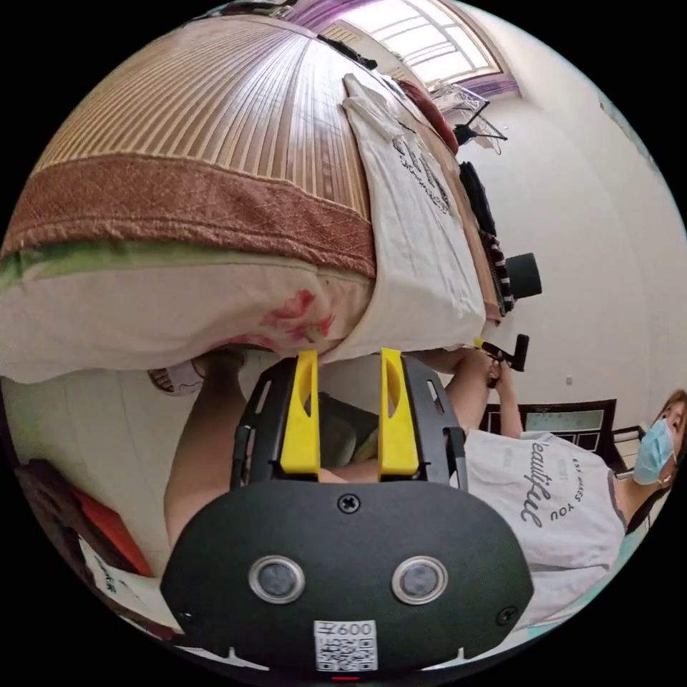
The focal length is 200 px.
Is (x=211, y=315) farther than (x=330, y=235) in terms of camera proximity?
No

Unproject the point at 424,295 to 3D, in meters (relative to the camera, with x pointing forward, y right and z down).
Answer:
(0.302, 0.126, -0.086)

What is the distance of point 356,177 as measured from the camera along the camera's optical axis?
217 millimetres

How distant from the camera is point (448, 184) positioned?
681 millimetres

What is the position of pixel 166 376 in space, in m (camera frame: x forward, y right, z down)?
(0.500, -0.586, 0.087)

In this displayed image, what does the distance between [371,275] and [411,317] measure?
0.428 ft

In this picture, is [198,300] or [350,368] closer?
[198,300]

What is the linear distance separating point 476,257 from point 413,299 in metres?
0.678

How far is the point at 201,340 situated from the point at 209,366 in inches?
19.47

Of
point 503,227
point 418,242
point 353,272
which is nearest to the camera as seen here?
point 353,272

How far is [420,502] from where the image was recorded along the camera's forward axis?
45mm

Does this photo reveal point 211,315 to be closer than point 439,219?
Yes

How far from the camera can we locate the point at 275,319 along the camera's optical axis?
0.632 feet

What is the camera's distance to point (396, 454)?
6.6 centimetres

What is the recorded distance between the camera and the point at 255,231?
0.417 feet

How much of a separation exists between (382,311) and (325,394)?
2.636 ft

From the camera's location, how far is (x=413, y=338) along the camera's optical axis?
0.379m

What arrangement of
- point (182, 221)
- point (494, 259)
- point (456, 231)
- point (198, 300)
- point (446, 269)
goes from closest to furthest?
point (182, 221)
point (198, 300)
point (446, 269)
point (456, 231)
point (494, 259)

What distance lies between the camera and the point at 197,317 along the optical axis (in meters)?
0.132

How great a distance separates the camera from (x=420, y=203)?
36.6 cm

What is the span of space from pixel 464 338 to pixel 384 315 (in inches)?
19.67

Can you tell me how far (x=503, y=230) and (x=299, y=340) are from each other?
140.58 inches

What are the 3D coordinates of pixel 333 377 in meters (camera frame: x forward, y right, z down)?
(1.064, -0.068, 0.148)
